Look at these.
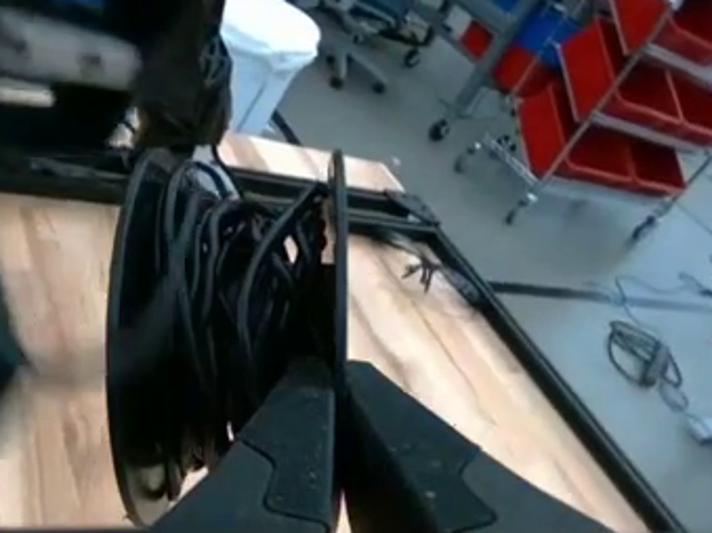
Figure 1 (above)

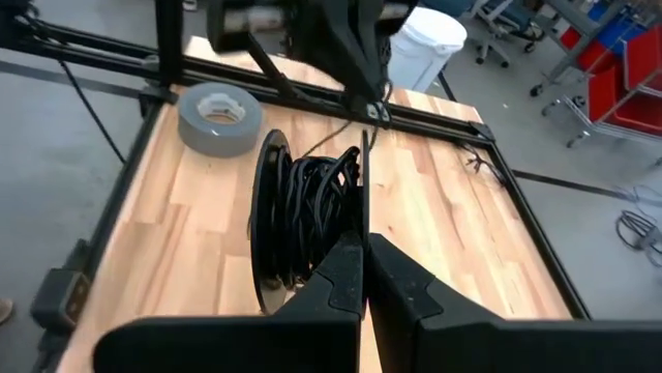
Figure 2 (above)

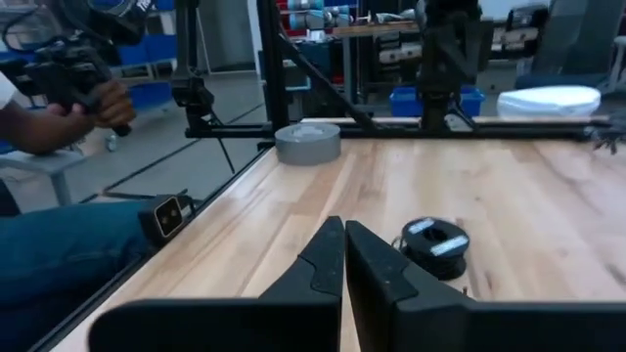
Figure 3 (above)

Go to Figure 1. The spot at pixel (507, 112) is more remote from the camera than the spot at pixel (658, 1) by 78 cm.
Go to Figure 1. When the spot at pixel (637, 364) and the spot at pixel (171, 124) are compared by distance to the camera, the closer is the spot at pixel (171, 124).
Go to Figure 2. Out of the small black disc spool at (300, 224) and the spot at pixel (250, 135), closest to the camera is the small black disc spool at (300, 224).
